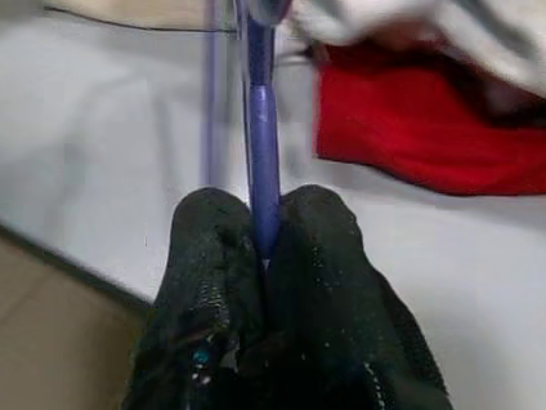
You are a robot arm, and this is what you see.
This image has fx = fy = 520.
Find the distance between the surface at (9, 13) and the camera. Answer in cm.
33.6cm.

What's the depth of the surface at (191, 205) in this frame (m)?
0.085m.

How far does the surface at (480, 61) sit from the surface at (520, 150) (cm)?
3.1cm.

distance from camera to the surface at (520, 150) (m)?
0.175m.

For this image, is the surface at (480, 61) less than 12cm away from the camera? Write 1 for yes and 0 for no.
0

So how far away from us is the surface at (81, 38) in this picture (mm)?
300mm.

